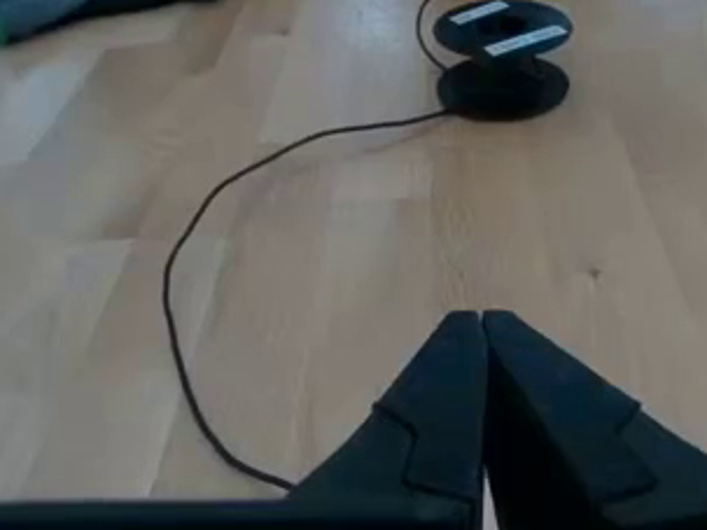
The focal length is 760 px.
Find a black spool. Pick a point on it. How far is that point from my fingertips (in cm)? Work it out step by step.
Where the fingertips would meet: at (483, 340), depth ≈ 10.9 cm
Black spool: at (502, 87), depth ≈ 37.1 cm
Ahead = object depth - fingertip depth = 37.1 - 10.9 = 26.2 cm
Right of the fingertips ≈ 3.5 cm
Down from the fingertips ≈ -7.9 cm
Distance = √(ahead² + right² + down²) = √(26.2² + 3.5² + (-7.9)²) = 27.6 cm
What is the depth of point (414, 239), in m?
0.31
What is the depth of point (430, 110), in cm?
38.6
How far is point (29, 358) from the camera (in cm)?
28.0
